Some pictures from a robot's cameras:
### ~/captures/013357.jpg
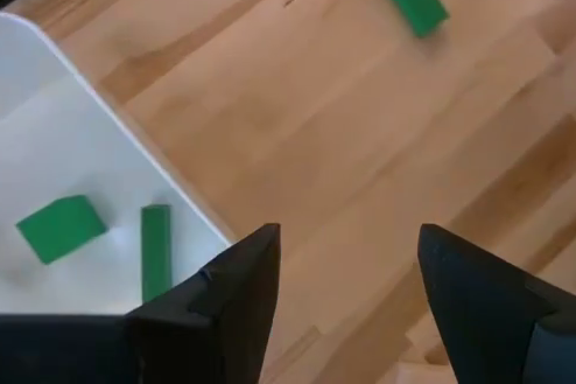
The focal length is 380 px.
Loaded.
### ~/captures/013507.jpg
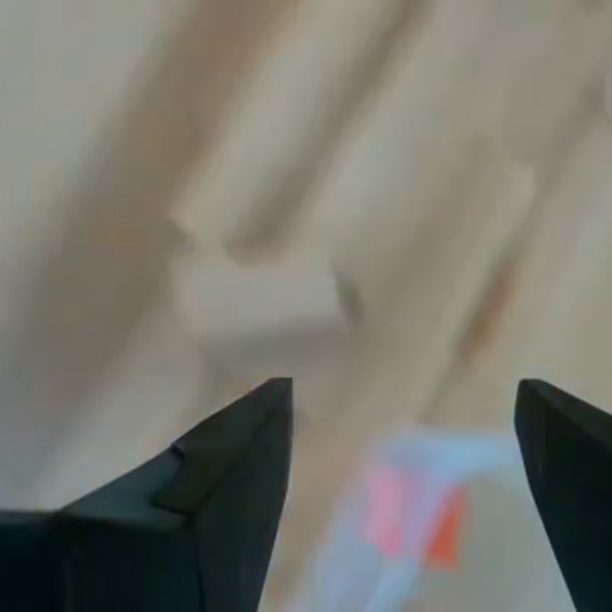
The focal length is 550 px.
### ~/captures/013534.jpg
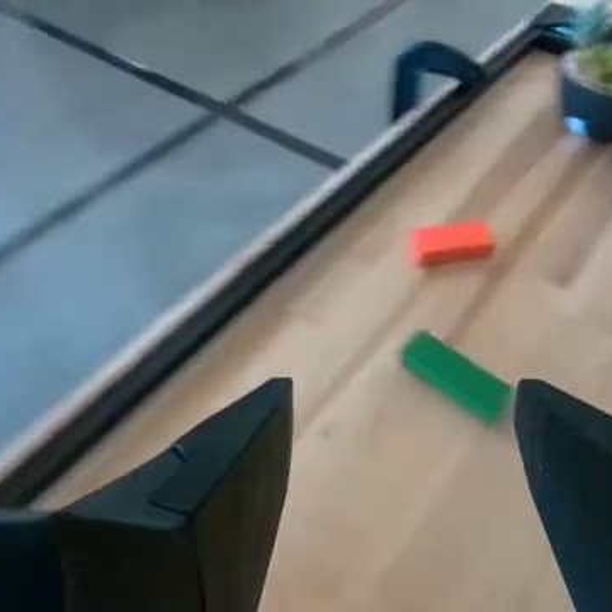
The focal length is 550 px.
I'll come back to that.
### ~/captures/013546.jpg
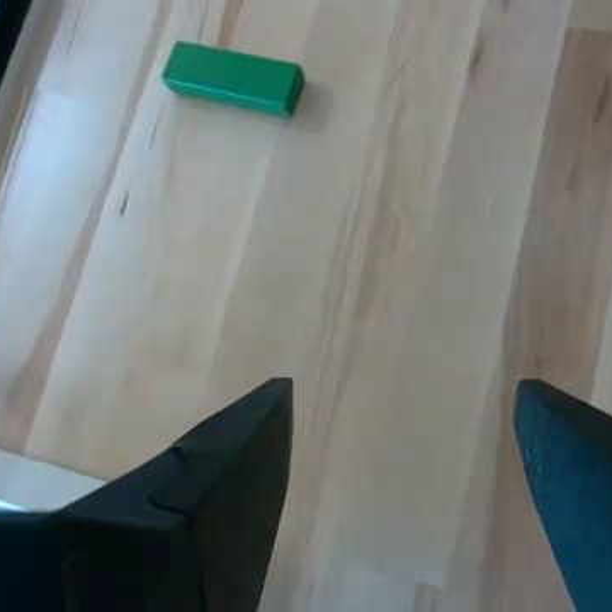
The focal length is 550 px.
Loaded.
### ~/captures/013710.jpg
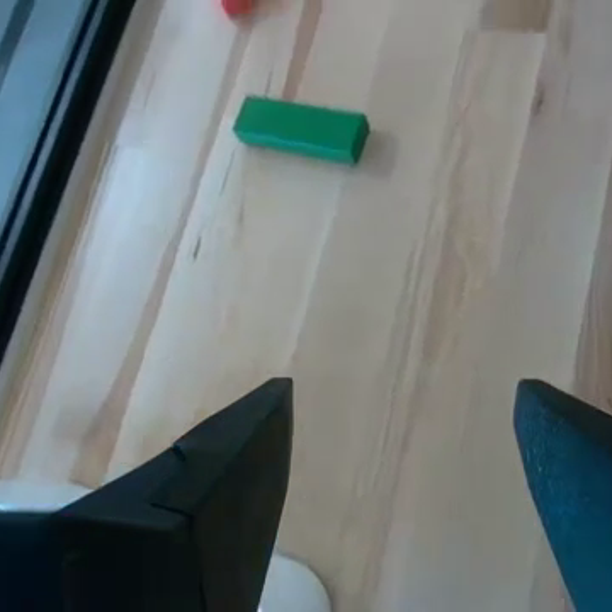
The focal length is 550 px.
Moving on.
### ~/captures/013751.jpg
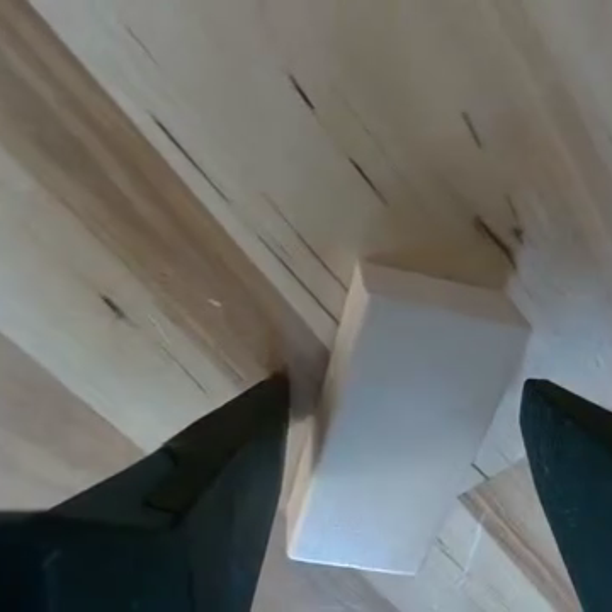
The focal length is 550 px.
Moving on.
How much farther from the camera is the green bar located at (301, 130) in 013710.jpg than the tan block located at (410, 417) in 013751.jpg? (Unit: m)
0.211 m
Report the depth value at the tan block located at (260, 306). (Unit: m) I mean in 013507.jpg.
roughly 0.229 m
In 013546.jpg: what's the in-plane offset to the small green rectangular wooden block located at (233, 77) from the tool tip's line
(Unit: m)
0.080 m left, 0.073 m up
